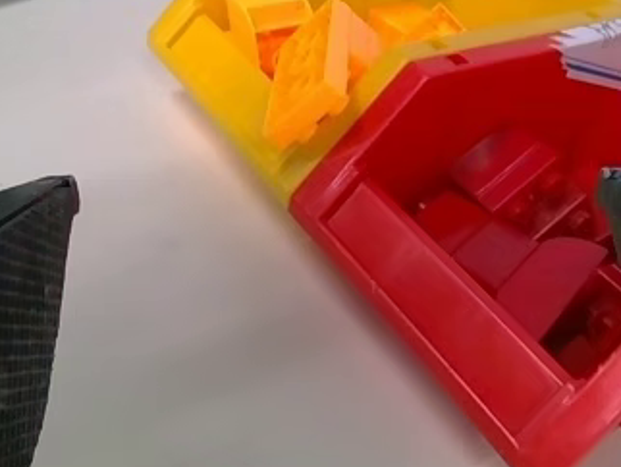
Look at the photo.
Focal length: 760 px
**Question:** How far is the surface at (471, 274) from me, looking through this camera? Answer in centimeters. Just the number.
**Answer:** 24.5

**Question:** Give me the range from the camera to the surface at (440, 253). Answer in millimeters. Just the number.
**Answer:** 232

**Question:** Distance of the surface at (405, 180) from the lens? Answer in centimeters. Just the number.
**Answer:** 26.7

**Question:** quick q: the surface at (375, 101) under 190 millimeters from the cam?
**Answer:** no

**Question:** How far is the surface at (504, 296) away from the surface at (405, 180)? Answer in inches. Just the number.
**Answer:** 2.1

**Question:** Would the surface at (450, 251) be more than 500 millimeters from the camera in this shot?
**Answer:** no

